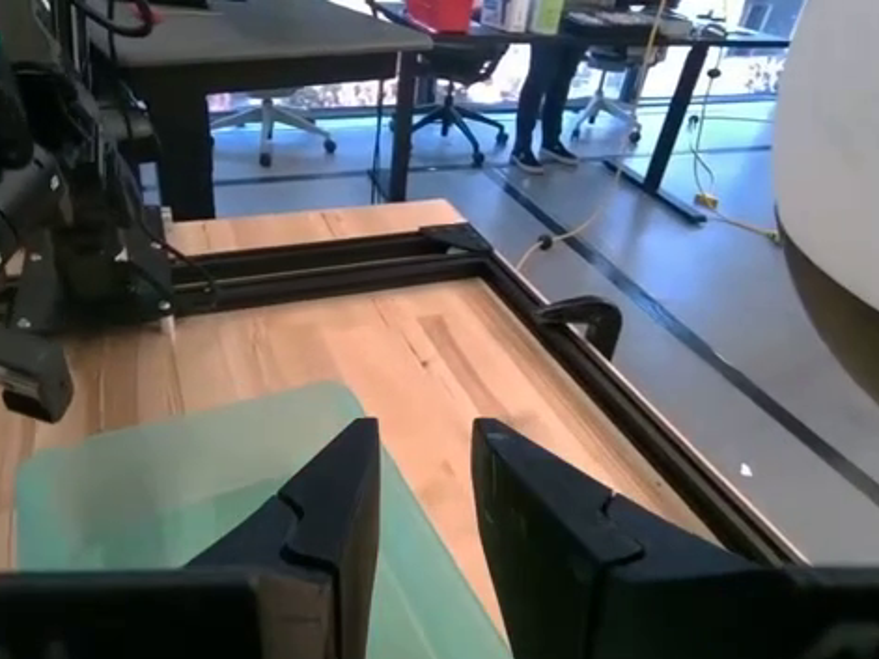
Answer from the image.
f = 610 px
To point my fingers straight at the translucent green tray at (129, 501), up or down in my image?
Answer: down
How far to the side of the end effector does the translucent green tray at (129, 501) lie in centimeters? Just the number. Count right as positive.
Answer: -16.3
